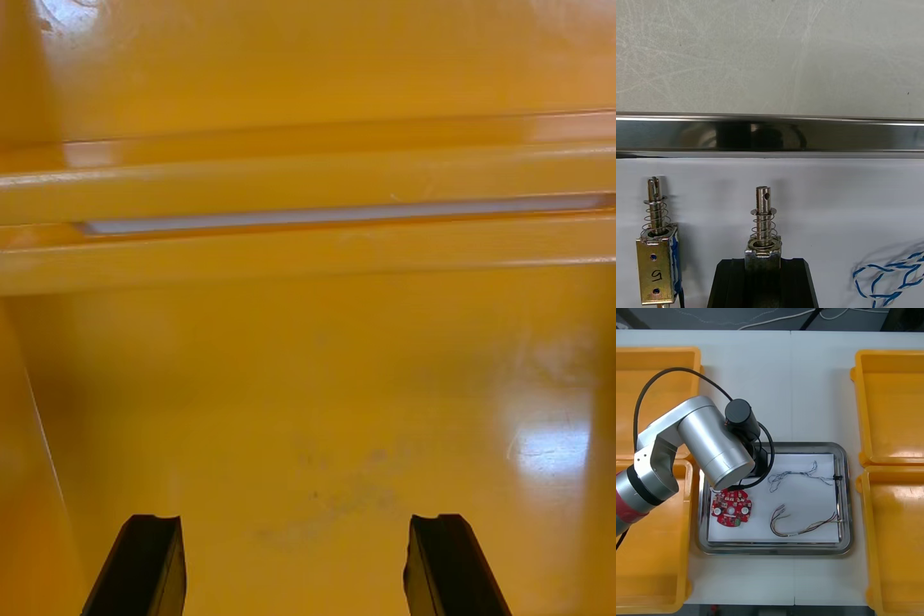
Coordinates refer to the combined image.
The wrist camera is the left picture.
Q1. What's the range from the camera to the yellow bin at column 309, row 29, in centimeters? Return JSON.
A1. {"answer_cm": 18.0}

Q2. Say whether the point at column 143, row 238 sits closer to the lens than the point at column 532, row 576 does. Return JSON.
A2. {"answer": true}

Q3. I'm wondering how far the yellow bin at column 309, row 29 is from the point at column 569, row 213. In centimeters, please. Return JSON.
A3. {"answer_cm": 11.2}

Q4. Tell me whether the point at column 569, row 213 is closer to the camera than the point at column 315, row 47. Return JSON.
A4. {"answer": true}

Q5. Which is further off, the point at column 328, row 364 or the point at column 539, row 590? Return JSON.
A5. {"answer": "point at column 539, row 590"}

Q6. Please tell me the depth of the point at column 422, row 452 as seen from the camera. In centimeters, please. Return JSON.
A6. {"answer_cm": 25.1}

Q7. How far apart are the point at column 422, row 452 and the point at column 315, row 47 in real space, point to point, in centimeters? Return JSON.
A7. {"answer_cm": 18.8}

